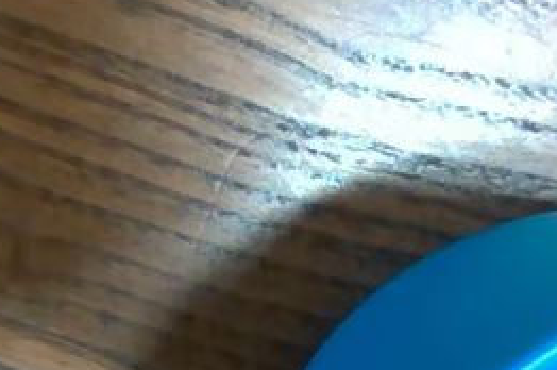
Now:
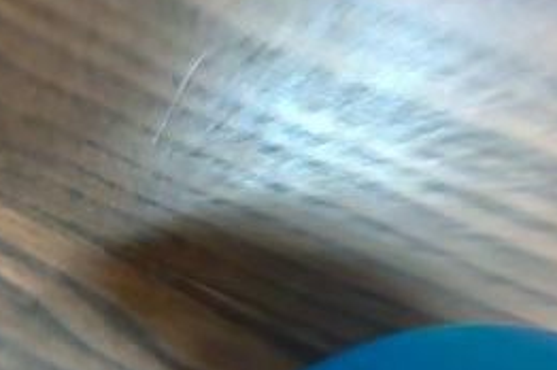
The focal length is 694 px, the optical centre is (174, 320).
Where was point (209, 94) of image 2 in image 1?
[251, 188]
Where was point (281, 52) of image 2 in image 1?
[330, 129]
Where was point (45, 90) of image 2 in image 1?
[62, 206]
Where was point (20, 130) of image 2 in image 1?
[38, 254]
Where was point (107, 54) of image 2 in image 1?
[127, 158]
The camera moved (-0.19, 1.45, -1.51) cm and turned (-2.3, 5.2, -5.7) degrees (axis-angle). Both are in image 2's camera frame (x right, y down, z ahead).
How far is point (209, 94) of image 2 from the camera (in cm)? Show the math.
Match in image 1: (251, 188)
Lens distortion: small
With the camera's turn undone = (251, 188) rotated by (2.3, -5.2, 5.7) degrees = (202, 165)
Parallax in y = 165 - 94 = 71 px
Pixels from centre = 165 - 320 = -155 px
Depth = (focal length * move down - pixels from centre * move ahead) / parallax = (694 * 1.45 - (-155) * (-1.51)) / 71 = (1006.3 - 234.05) / 71 = 772.25 / 71 = 10.9 cm
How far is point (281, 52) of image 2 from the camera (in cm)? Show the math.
Match in image 1: (330, 129)
Lens distortion: small
With the camera's turn undone = (330, 129) rotated by (2.3, -5.2, 5.7) degrees = (286, 116)
Parallax in y = 116 - 52 = 64 px
Pixels from centre = 116 - 320 = -204 px
Depth = (focal length * move down - pixels from centre * move ahead) / parallax = (694 * 1.45 - (-204) * (-1.51)) / 64 = (1006.3 - 308.04) / 64 = 698.26 / 64 = 10.9 cm
